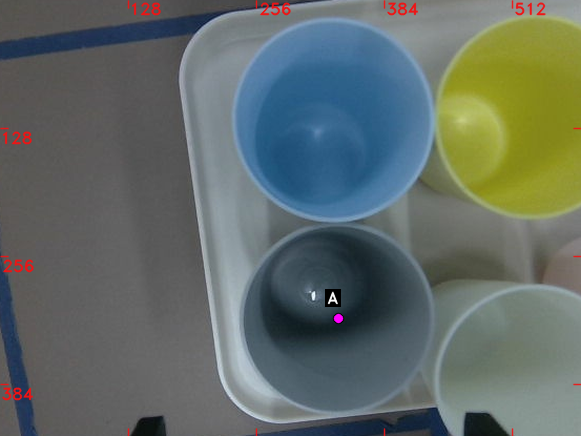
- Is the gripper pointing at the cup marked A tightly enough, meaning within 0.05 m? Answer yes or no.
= yes
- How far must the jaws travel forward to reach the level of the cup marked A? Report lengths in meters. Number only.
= 0.098
